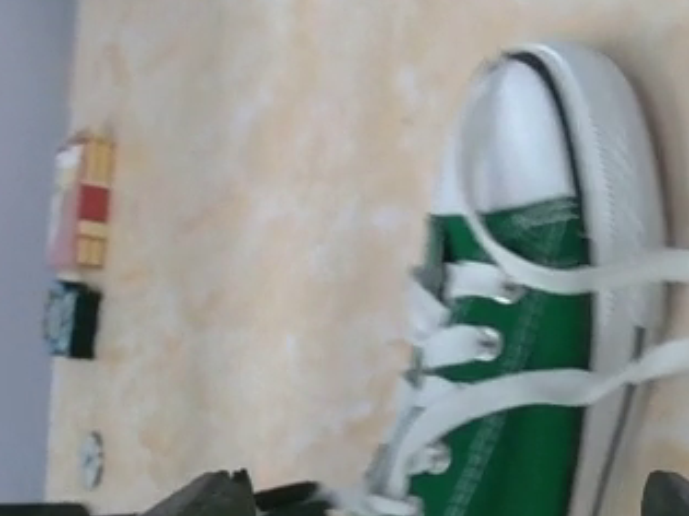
* **the point at [101, 90] vs the point at [523, 355] nearer camera:** The point at [523, 355]
* **depth of the point at [165, 372]:** 575 millimeters
* **depth reading for the point at [123, 145]:** 687 millimeters
